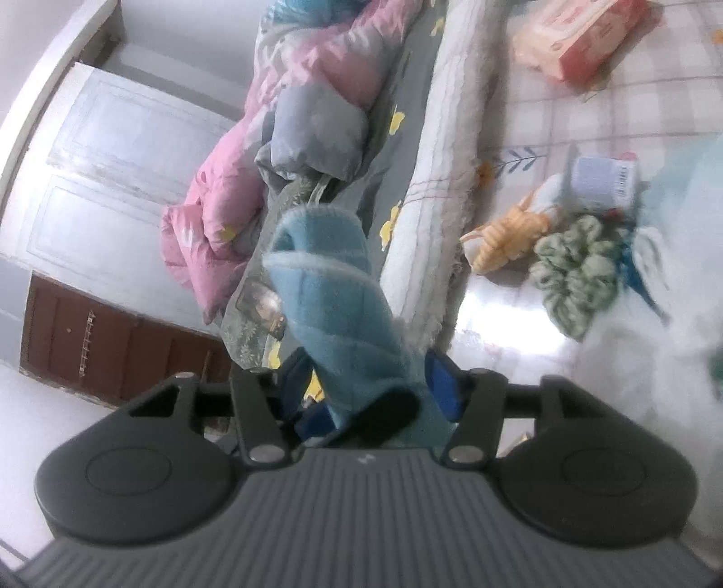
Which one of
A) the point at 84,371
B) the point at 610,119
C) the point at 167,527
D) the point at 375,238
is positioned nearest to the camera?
the point at 167,527

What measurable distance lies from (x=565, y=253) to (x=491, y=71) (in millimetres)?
293

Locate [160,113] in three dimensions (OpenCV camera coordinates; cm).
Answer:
(-190.3, -152.8, 239.0)

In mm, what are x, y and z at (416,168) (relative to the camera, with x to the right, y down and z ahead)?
(59, -138, 400)

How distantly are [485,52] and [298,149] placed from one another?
361mm

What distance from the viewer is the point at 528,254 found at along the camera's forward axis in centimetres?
30.2

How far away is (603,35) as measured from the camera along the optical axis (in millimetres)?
217

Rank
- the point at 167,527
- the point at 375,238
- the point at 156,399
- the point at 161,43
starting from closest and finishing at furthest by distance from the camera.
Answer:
the point at 167,527 → the point at 156,399 → the point at 375,238 → the point at 161,43

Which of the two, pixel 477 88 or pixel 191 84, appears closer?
pixel 477 88

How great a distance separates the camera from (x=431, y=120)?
41.2 centimetres

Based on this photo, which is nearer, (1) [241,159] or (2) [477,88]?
(2) [477,88]

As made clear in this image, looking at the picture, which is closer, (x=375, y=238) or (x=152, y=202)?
(x=375, y=238)

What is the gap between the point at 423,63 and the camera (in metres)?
0.527

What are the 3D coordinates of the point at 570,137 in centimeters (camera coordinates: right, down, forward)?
(21.2, -15.0, 28.8)

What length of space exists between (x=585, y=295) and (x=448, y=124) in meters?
0.253

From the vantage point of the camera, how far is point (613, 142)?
243 mm

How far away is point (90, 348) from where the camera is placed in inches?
83.85

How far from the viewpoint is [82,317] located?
2087 millimetres

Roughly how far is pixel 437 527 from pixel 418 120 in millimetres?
512

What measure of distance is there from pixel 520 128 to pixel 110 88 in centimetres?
349.7

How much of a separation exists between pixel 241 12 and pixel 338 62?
2.444m

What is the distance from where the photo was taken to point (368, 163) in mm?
588

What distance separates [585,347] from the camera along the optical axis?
0.223 metres
